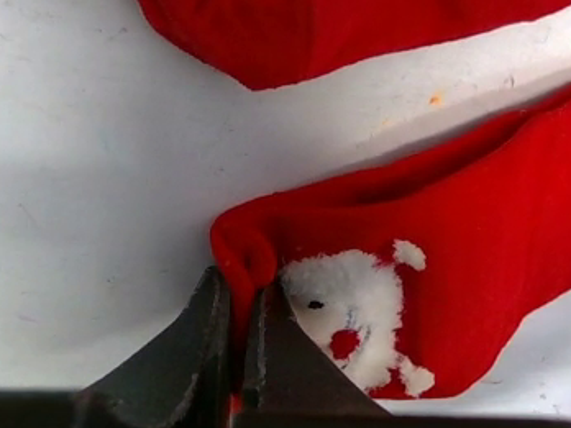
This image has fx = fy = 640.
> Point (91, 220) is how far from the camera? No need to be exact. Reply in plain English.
It's about 5 in away.
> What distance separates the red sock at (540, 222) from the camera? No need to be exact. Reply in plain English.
The red sock at (540, 222) sits about 7 in away.
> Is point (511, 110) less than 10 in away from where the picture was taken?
Yes.
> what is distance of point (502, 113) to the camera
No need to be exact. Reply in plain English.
Its depth is about 6 in.
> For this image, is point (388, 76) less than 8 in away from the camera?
Yes.
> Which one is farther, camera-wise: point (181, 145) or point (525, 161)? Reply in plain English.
I think point (525, 161).
